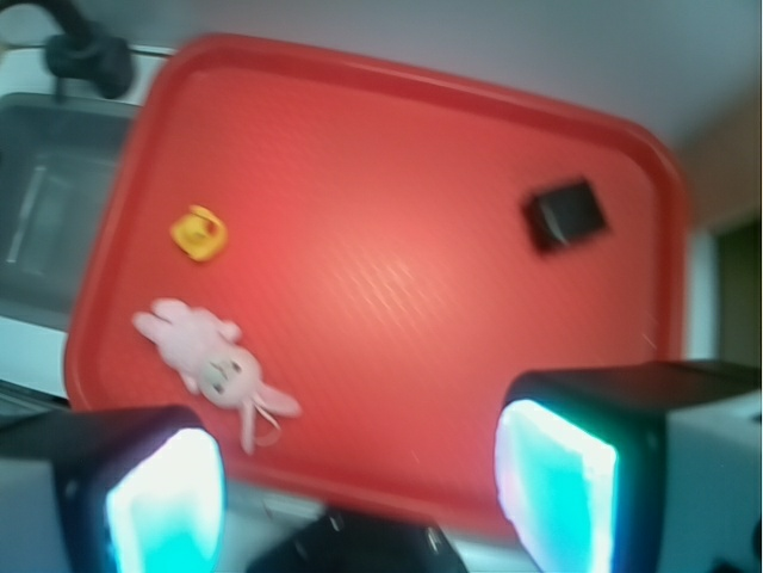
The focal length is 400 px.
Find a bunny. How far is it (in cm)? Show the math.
Location: (194, 340)
Edge pixels: (162, 298), (257, 411)
Size in pixels = √((257 − 162)² + (411 − 298)²) = 148 px
True size ≈ 9.0 cm
Depth = focal length × true size / size in pixels = 400 × 9.0 / 148 = 24.3 cm
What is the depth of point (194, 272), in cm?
26.5
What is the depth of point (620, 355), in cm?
26.9
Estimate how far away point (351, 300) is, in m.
0.267
